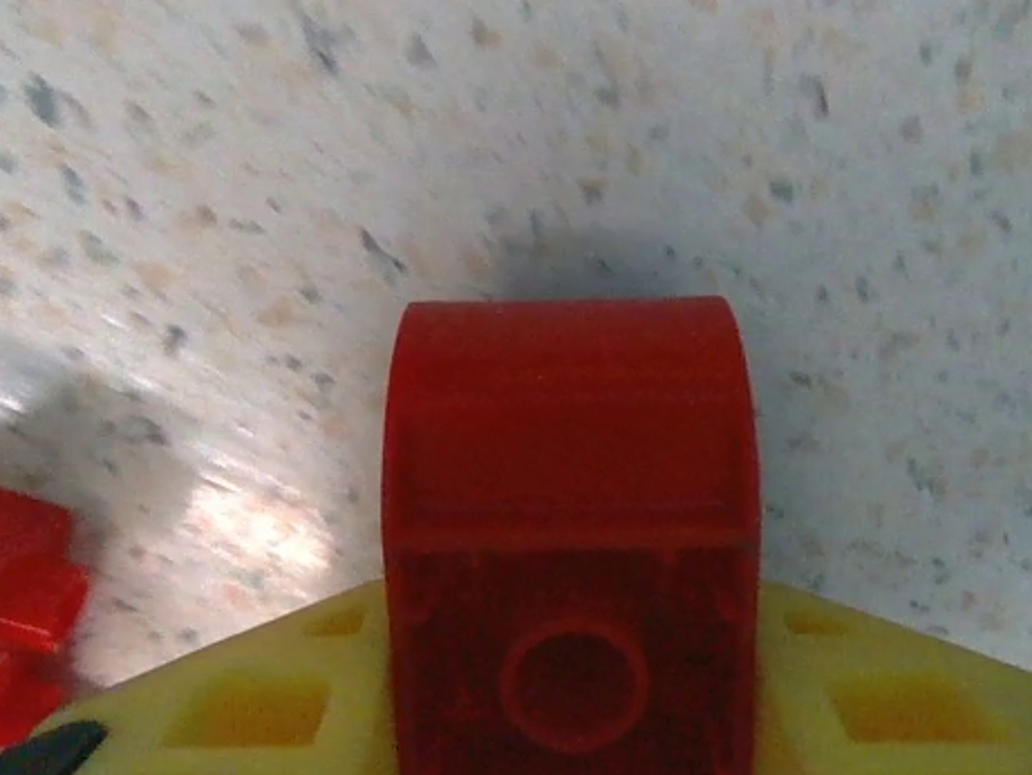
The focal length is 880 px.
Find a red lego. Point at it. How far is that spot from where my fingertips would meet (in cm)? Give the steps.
Where the fingertips would meet: pixel (576, 628), depth ~ 9.3 cm
Red lego: pixel (571, 451), depth ~ 7.5 cm
Ahead = object depth - fingertip depth = 7.5 - 9.3 = -1.8 cm
Right of the fingertips ~ -0.1 cm
Down from the fingertips ~ -2.2 cm
Straight-line distance = sqrt(ahead**2 + right**2 + down**2) = sqrt((-1.8)**2 + (-0.1)**2 + (-2.2)**2) = 2.8 cm
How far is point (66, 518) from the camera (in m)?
0.103
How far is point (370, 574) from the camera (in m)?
0.106
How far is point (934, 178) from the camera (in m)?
0.097
